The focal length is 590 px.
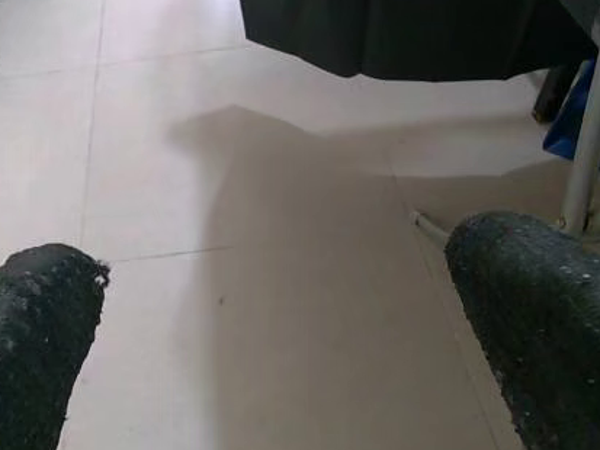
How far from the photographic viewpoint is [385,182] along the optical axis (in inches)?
41.58

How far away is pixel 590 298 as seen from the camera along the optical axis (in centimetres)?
7.6

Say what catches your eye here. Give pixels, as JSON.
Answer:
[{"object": "floor", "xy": [249, 199]}]

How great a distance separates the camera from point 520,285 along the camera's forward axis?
0.085 metres

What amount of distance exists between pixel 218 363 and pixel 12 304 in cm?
80.9

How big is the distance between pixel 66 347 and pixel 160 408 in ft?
2.582

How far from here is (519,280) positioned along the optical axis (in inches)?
3.36

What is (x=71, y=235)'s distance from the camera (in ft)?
3.205

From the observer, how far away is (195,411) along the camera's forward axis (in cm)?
81.4

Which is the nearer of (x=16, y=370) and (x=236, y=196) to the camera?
(x=16, y=370)

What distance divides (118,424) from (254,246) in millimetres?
343

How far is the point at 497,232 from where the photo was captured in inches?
3.76

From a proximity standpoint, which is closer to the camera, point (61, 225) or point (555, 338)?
point (555, 338)

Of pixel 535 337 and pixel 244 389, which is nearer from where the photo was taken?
pixel 535 337

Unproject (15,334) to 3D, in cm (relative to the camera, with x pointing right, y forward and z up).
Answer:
(-3.4, 6.9, -1.3)

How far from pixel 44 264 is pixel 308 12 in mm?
776

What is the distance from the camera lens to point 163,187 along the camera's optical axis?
3.430 feet

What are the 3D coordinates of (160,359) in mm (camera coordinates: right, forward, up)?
(-204, 854, -197)
